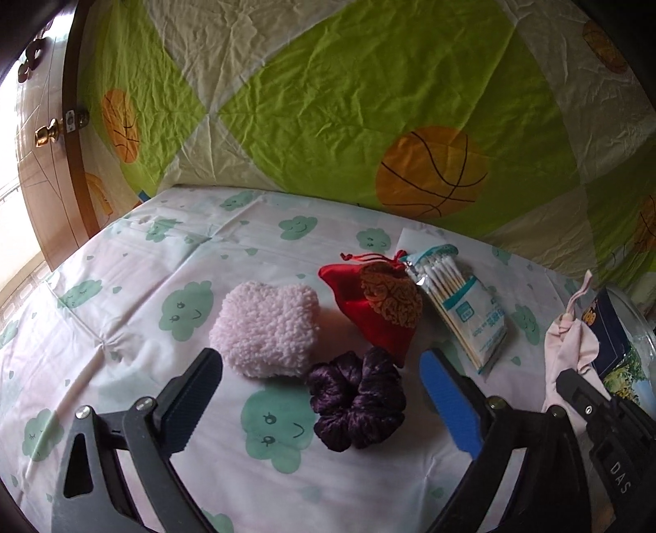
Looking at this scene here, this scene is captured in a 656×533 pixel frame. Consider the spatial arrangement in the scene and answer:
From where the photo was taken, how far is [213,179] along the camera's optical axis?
0.37m

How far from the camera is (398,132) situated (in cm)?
25.1

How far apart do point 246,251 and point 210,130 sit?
0.21 metres

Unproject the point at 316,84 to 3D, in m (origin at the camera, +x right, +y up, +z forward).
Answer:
(-0.005, 0.233, 0.232)

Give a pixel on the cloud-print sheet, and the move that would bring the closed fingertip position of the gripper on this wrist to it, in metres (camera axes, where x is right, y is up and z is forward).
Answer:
(122, 287), offset (-0.199, 0.028, 0.065)

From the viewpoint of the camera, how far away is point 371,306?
6.29 inches

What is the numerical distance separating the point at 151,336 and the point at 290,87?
1.004 feet

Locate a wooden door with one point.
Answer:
(44,163)

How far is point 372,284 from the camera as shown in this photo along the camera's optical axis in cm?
16.5

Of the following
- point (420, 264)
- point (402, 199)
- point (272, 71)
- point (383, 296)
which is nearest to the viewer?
point (383, 296)

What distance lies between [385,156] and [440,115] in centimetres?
9.0

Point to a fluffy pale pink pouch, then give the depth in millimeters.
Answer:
(267, 328), 146 millimeters

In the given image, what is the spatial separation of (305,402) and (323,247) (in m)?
0.18

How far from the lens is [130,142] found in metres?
0.32

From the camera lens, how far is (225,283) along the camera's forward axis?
0.22m

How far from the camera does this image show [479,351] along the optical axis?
16.6 cm

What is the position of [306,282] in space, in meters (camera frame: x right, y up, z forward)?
(-0.013, -0.002, 0.229)

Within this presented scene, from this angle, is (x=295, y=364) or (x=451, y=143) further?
(x=451, y=143)

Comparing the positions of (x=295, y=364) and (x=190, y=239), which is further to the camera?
(x=190, y=239)

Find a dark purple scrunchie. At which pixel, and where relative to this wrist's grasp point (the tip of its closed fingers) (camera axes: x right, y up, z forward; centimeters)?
(356, 405), offset (2.0, -3.2, -0.9)

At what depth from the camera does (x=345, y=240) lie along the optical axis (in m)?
0.29
